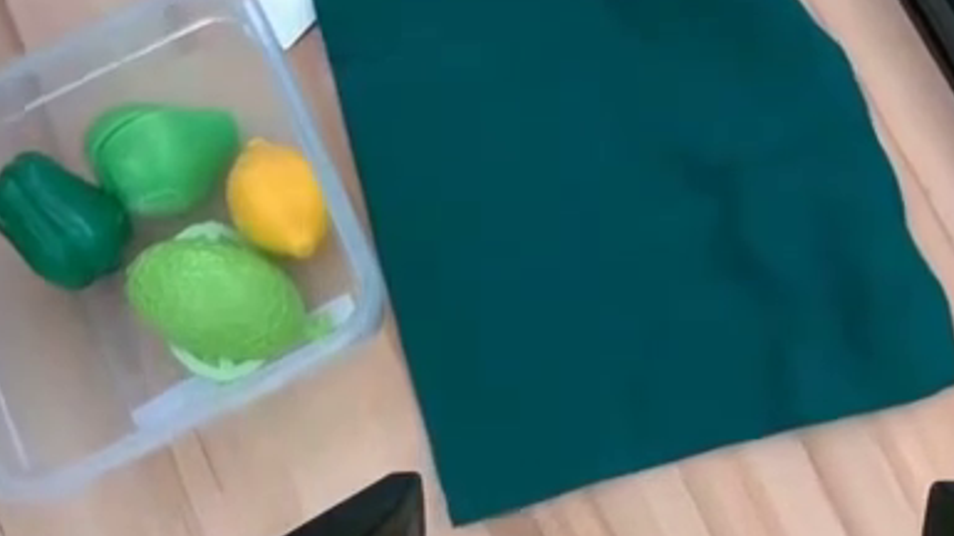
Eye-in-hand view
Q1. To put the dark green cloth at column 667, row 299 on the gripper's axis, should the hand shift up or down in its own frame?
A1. down

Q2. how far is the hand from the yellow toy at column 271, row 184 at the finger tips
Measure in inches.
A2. 11.1 inches

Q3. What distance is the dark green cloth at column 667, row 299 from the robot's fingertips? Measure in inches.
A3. 9.9 inches

